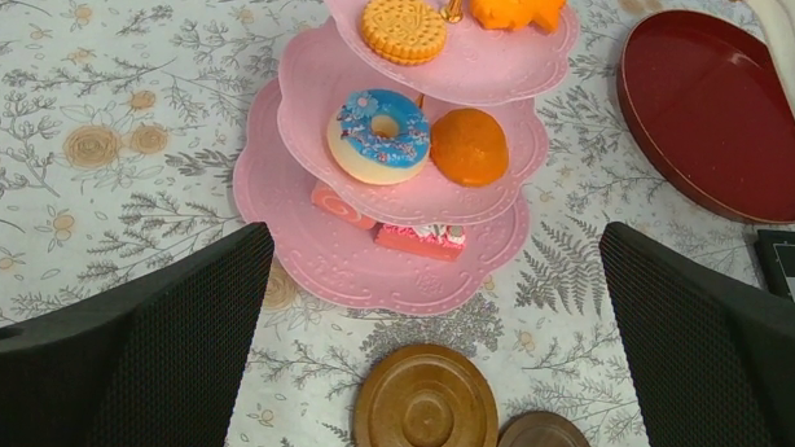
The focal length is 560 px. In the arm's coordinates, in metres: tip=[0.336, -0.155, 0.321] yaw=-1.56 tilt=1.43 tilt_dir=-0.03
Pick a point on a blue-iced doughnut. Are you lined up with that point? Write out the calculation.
Blue-iced doughnut: at (377, 130)
Spot straight below the gripper: (313, 398)
Error right in the picture ≈ 0.010 m
Error up in the picture ≈ 0.150 m
Picture right, in the arm's axes = (cos(yaw), sin(yaw)) = (cos(-1.56), sin(-1.56)) = (0.011, -1.000)
Picture up, in the arm's axes = (-sin(yaw), cos(yaw)) = (1.000, 0.011)
Move = error right × picture right + error up × picture up = 0.010 × (0.011, -1.000) + 0.150 × (1.000, 0.011) = (0.150, -0.008) m
Target = tip + move = (0.336, -0.155) + (0.150, -0.008) = (0.486, -0.163) m
Distance to move = √(0.150² + (-0.008)²) = 0.150 m
Lined up (within 0.02 m)? 0.150 ≥ 0.02, so no
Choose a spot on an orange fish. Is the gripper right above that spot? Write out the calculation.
Orange fish: at (514, 3)
Spot straight below the gripper: (313, 398)
Error right in the picture ≈ 0.071 m
Error up in the picture ≈ 0.193 m
Picture right, in the arm's axes = (cos(yaw), sin(yaw)) = (cos(-1.56), sin(-1.56)) = (0.011, -1.000)
Picture up, in the arm's axes = (-sin(yaw), cos(yaw)) = (1.000, 0.011)
Move = error right × picture right + error up × picture up = 0.071 × (0.011, -1.000) + 0.193 × (1.000, 0.011) = (0.194, -0.069) m
Target = tip + move = (0.336, -0.155) + (0.194, -0.069) = (0.530, -0.224) m
Distance to move = √(0.194² + (-0.069)²) = 0.206 m
Lined up (within 0.02 m)? 0.206 ≥ 0.02, so no
